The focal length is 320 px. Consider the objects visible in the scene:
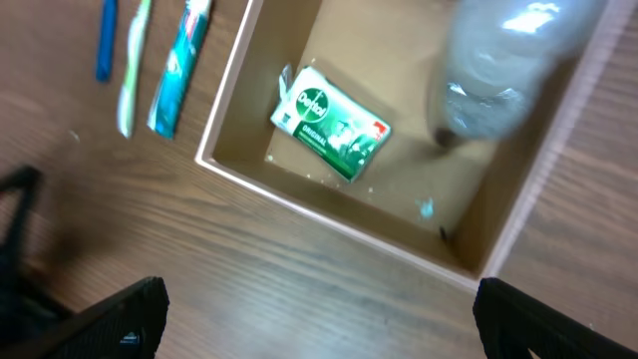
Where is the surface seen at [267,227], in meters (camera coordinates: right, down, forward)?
(-0.047, 0.048, 0.315)

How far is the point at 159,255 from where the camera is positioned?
0.349 metres

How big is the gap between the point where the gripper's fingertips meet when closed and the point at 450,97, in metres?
0.133

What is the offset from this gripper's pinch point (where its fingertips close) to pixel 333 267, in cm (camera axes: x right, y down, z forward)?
(1.6, 4.8, 20.5)

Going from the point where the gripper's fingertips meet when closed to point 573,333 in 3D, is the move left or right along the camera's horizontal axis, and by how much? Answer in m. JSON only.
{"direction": "right", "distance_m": 0.048}

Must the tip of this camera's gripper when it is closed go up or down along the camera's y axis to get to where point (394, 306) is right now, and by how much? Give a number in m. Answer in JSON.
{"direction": "down", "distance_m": 0.080}

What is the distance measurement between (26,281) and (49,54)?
0.282m

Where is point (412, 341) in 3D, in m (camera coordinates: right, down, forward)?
(0.085, 0.145, 0.285)

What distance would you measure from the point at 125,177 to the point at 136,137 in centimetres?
4.7

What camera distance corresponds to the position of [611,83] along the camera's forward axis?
24.0cm

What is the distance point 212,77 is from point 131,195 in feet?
0.529

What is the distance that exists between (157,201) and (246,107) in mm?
176

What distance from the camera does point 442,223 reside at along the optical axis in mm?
274

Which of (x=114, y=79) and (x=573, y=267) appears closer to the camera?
(x=573, y=267)

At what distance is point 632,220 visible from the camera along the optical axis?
240 millimetres

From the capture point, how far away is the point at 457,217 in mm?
271

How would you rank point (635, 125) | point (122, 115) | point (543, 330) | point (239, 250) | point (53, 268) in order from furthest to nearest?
point (53, 268) > point (122, 115) > point (239, 250) > point (635, 125) > point (543, 330)

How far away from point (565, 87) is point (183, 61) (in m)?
0.310

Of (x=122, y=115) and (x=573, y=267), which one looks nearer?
(x=573, y=267)

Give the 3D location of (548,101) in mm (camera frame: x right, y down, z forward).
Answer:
(132, -44, 181)

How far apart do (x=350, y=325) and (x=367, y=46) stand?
0.253m

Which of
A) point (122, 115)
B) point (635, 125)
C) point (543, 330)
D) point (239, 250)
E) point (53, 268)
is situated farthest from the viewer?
point (53, 268)

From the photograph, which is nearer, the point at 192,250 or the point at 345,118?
the point at 345,118

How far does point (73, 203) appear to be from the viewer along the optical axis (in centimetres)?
37.8

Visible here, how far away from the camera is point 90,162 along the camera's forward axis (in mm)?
368

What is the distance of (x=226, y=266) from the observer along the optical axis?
0.328 m

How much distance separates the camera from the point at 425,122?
274 mm
